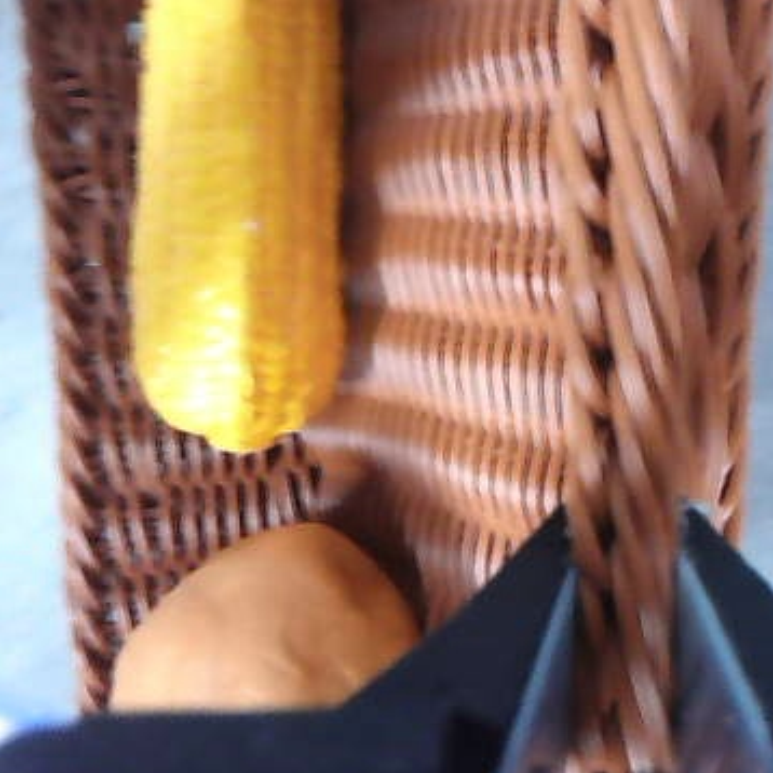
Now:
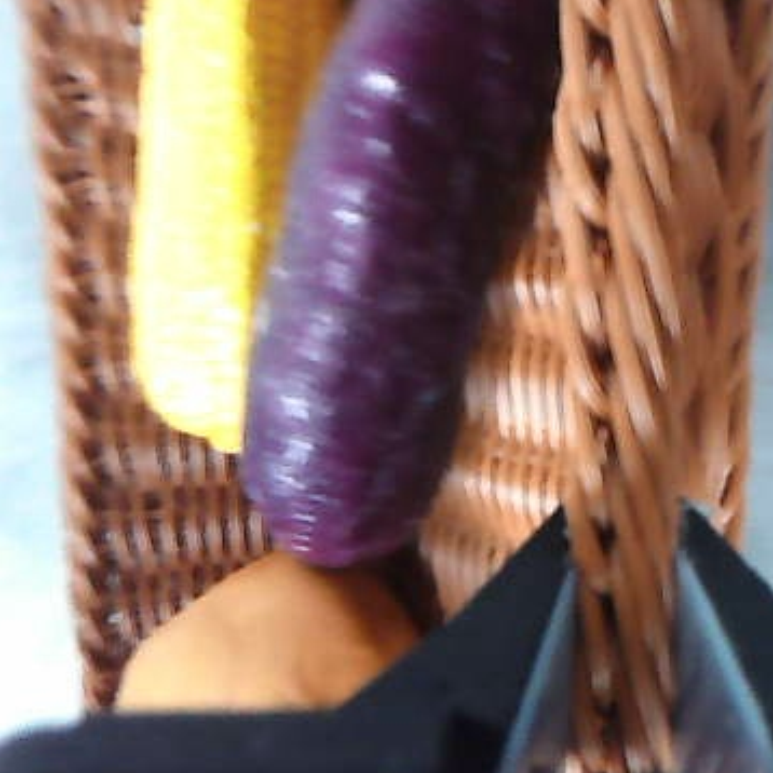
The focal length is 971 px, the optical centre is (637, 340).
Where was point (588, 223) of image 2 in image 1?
moved
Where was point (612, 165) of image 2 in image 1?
moved
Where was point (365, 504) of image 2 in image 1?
moved
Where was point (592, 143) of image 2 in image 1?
moved
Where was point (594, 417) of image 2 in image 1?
moved
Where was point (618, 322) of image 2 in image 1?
moved
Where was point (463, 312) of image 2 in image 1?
moved
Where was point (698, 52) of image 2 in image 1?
moved
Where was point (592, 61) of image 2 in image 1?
moved
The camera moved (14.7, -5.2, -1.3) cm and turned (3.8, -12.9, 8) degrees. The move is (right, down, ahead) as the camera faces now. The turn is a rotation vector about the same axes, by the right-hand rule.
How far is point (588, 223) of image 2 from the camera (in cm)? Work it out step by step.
Match in image 1: it moved, so can't triangulate
Depth ≈ 11.1 cm
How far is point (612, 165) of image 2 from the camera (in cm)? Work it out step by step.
Match in image 1: it moved, so can't triangulate
Depth ≈ 10.8 cm
